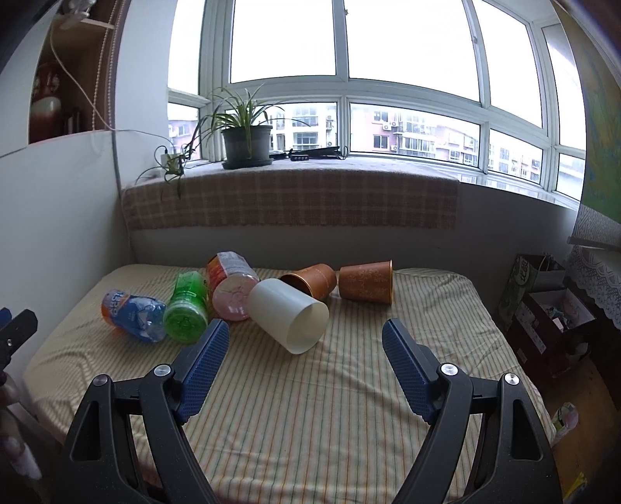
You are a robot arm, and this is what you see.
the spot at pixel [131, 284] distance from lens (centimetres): 42.9
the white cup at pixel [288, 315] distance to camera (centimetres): 26.3
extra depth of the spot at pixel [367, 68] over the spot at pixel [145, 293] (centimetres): 55.8
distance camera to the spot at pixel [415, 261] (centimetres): 56.6
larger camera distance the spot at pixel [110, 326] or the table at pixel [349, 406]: spot at pixel [110, 326]
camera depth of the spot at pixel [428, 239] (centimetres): 54.0
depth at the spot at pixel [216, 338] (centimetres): 10.0
